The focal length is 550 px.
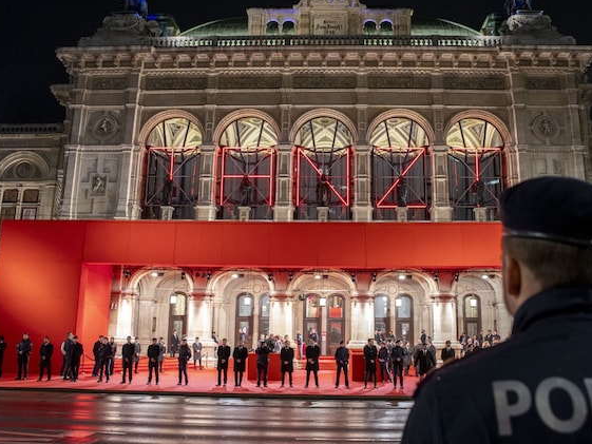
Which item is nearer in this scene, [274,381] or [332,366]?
[274,381]

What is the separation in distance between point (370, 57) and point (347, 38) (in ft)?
5.60

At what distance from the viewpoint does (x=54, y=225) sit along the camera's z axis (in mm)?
23464

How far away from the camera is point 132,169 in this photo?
28.1 m

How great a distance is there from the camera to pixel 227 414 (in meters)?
12.9

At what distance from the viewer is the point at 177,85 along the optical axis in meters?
29.4

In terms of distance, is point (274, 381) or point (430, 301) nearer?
point (274, 381)

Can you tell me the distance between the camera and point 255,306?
99.8 feet

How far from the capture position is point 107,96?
2945 cm

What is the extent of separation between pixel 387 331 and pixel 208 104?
608 inches

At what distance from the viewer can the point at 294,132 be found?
28.2 meters

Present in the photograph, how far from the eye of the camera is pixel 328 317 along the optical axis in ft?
97.6

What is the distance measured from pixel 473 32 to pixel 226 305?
23.1m

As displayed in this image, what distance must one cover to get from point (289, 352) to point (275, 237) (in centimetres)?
495

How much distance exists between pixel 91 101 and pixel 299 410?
71.5ft

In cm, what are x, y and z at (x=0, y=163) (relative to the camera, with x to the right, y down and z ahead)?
(-1734, -342, 3316)

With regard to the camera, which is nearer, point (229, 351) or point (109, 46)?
point (229, 351)

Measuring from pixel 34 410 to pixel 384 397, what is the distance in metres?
10.0

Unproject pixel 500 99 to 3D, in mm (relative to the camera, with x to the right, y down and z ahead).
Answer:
(10654, -6369, 27932)

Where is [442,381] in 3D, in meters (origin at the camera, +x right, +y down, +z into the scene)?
(0.39, 0.42, 1.44)

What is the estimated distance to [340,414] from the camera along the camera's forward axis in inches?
517
